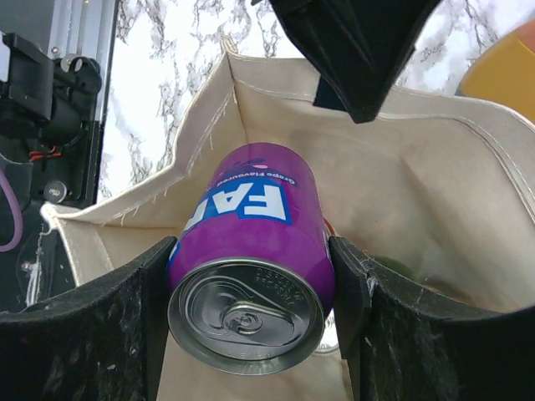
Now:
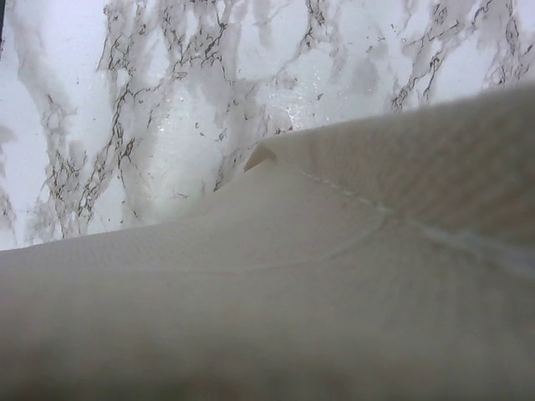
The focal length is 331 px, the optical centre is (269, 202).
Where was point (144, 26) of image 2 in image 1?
[180, 91]
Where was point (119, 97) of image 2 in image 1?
[168, 129]
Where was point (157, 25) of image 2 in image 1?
[187, 89]
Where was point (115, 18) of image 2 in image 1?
[164, 89]
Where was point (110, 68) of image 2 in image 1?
[163, 115]
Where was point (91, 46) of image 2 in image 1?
[152, 105]
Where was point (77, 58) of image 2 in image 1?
[145, 112]
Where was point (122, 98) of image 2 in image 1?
[170, 129]
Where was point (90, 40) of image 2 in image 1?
[152, 102]
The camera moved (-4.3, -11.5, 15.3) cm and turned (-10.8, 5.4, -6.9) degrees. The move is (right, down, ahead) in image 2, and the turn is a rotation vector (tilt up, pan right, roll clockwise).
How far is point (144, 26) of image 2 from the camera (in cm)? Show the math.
Same point in image 1: (180, 91)
Lens distortion: small
Corrected for the turn = (180, 91) rotated by (10.8, -5.4, 6.9) degrees = (156, -2)
Shift in y = -2 - 26 = -28 px
Pixels from centre = -2 - 202 = -204 px
Depth = (focal length × move down - pixels from centre × move ahead) / shift = (331 × (-11.5) - (-204) × 15.3) / (-28) = (-3806.5 - (-3121.2)) / (-28) = -685.3 / (-28) = 24.5 cm
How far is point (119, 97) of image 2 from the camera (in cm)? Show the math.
Same point in image 1: (168, 129)
Lens distortion: small
Corrected for the turn = (168, 129) rotated by (10.8, -5.4, 6.9) degrees = (139, 41)
Shift in y = 41 - 97 = -56 px
Pixels from centre = 41 - 202 = -161 px
Depth = (focal length × move down - pixels from centre × move ahead) / shift = (331 × (-11.5) - (-161) × 15.3) / (-56) = (-3806.5 - (-2463.3)) / (-56) = -1343.2 / (-56) = 24.0 cm
